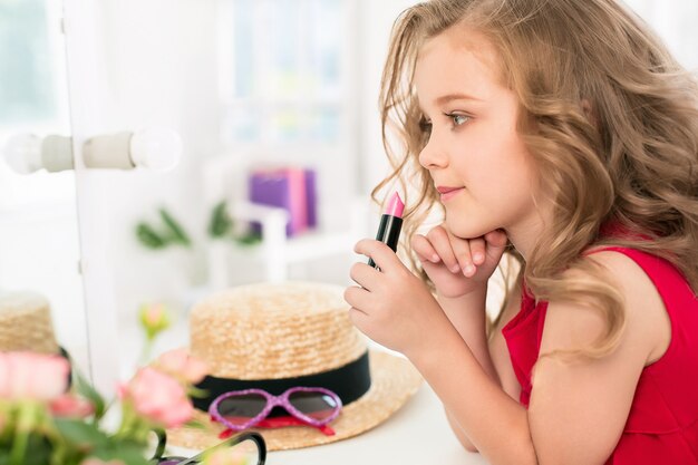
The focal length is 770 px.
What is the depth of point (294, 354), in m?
0.873
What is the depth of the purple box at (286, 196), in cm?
301.0
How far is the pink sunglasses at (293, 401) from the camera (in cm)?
83.9
